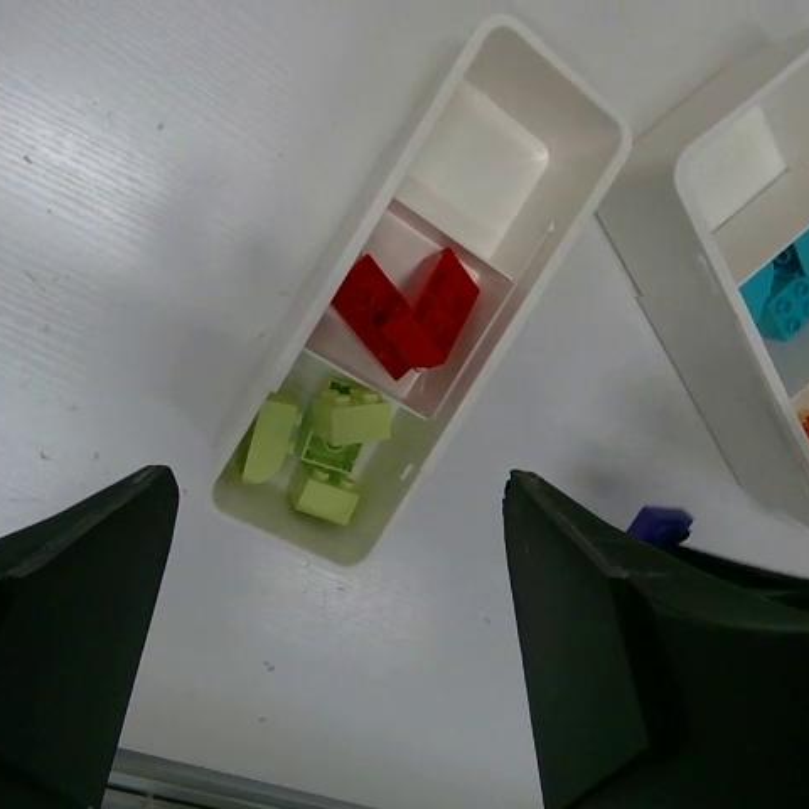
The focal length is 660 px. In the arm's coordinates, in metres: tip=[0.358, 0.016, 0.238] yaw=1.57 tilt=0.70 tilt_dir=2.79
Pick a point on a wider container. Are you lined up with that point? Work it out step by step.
Wider container: pixel (659, 253)
Where the gripper would land if it went straight down: (232, 347)
Offset right in the picture ≈ 0.224 m
Offset up in the picture ≈ 0.052 m
Picture right, in the arm's axes = (cos(yaw), sin(yaw)) = (cos(1.57), sin(1.57)) = (0.001, 1.000)
Picture up, in the arm's axes = (-sin(yaw), cos(yaw)) = (-1.000, 0.001)
Move = offset right × picture right + offset up × picture up = 0.224 × (0.001, 1.000) + 0.052 × (-1.000, 0.001) = (-0.052, 0.224) m
Target = tip + move = (0.358, 0.016) + (-0.052, 0.224) = (0.306, 0.240) m
Distance to move = √((-0.052)² + 0.224²) = 0.230 m
Lined up (within 0.02 m)? 0.230 ≥ 0.02, so no
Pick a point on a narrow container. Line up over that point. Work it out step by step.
Narrow container: pixel (583, 127)
Where the gripper would land if it went straight down: (232, 347)
Offset right in the picture ≈ 0.175 m
Offset up in the picture ≈ 0.114 m
Picture right, in the arm's axes = (cos(yaw), sin(yaw)) = (cos(1.57), sin(1.57)) = (0.001, 1.000)
Picture up, in the arm's axes = (-sin(yaw), cos(yaw)) = (-1.000, 0.001)
Move = offset right × picture right + offset up × picture up = 0.175 × (0.001, 1.000) + 0.114 × (-1.000, 0.001) = (-0.114, 0.175) m
Target = tip + move = (0.358, 0.016) + (-0.114, 0.175) = (0.244, 0.191) m
Distance to move = √((-0.114)² + 0.175²) = 0.209 m
Already lined up (within 0.02 m)? 0.209 ≥ 0.02, so no
